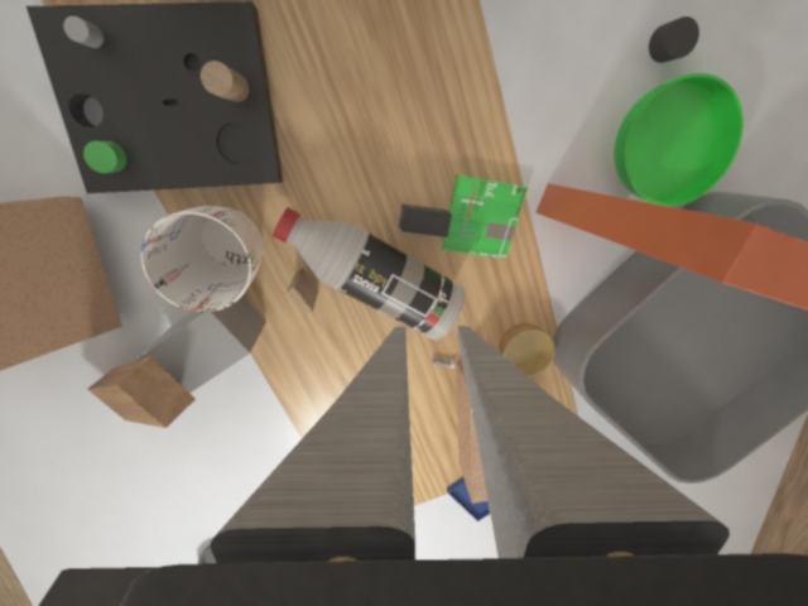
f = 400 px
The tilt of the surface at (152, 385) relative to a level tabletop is 48 deg.
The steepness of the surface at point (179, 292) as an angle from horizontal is 88 deg.
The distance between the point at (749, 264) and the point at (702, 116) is 279 mm.
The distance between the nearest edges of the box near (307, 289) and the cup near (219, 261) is 29 mm.
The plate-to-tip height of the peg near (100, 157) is 15 mm.
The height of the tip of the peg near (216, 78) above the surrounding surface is 46 mm.
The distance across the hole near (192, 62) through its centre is 13 mm.
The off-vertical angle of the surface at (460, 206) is 82 deg.
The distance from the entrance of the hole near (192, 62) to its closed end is 7 mm.
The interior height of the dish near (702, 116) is 18 mm.
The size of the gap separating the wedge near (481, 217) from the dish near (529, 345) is 79 mm.
